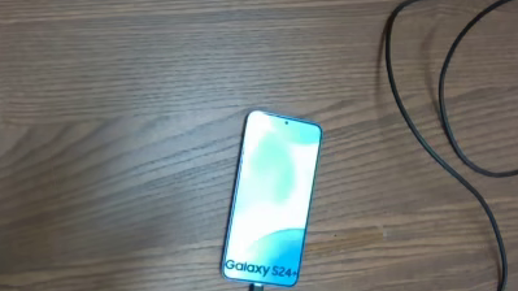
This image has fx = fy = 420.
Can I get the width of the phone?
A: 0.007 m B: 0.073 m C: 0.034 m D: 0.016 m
B
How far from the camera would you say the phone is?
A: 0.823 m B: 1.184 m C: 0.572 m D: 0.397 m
D
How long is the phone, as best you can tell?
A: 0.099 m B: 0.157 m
B
